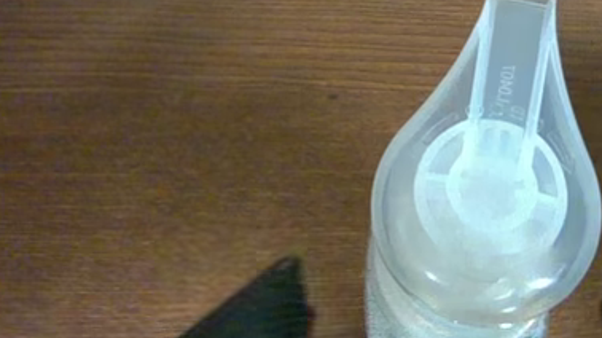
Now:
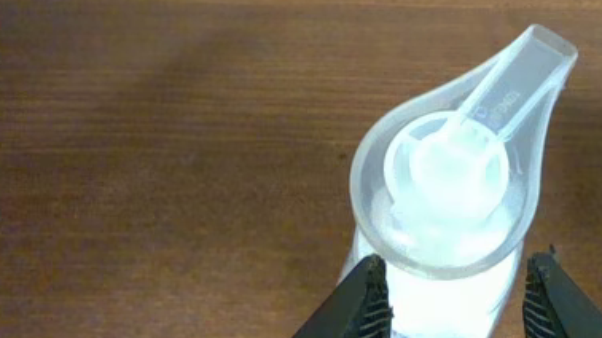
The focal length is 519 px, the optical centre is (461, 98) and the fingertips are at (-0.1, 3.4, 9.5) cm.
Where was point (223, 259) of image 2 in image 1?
[212, 199]
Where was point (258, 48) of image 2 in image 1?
out of view
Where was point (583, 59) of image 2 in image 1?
[583, 0]
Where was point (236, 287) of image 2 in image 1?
[226, 227]
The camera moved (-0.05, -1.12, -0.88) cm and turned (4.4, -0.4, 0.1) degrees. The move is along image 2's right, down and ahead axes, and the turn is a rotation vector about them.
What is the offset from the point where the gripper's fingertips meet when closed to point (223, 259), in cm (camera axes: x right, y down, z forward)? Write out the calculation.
Match in image 1: (212, 199)
Lens distortion: small
Corrected for the turn = (212, 199) rotated by (-4.4, 0.4, -0.1) degrees = (212, 241)
Disparity in y = 241 - 259 = -18 px
Pixels from centre = 241 - 98 = 143 px
Depth = (focal length · move down - pixels from centre · move ahead) / disparity = (519 · (-1.12) - 143 · (-0.88)) / (-18) = (-581.28 - (-125.84)) / (-18) = -455.44 / (-18) = 25.3 cm
Right of the camera = (x - centre x) · depth / focal length = (223 - 461) · 25.3 / 519 = -11.6 cm
Down from the camera = (y - centre y) · depth / focal length = (259 - 98) · 25.3 / 519 = 7.8 cm
Offset = (right, down, depth) - fingertips = (-11.6, 7.8, 25.3) - (-0.1, 3.4, 9.5) = (-11.5, 4.4, 15.8) cm
Would the fingertips close on that exact spot? no
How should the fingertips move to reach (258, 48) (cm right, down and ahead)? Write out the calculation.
Match in image 1: out of view, so can't triangulate
Depth ≈ 31.4 cm
Right of the camera = (x - centre x) · depth / focal length = (258 - 461) · 31.4 / 519 = -12.3 cm
Down from the camera = (y - centre y) · depth / focal length = (48 - 98) · 31.4 / 519 = -3.0 cm
Offset = (right, down, depth) - fingertips = (-12.3, -3.0, 31.4) - (-0.1, 3.4, 9.5) = (-12.2, -6.4, 21.9) cm
Would the fingertips close on that exact spot? no
